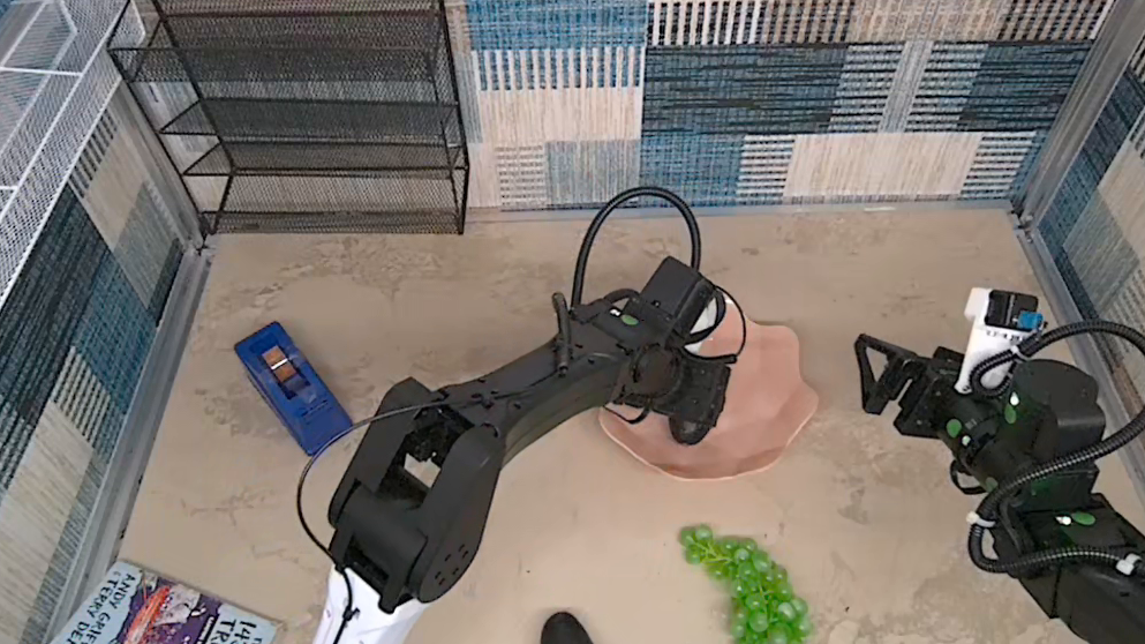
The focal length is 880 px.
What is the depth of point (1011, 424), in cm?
65.7
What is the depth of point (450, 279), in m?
1.167
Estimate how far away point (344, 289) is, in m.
1.160
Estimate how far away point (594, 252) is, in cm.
87.2
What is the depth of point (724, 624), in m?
0.868
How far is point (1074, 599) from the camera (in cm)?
58.8
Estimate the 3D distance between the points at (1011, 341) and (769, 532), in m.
0.337
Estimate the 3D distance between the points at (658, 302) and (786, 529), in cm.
31.5
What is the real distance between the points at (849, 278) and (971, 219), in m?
0.226
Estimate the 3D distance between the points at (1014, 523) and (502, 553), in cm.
50.2
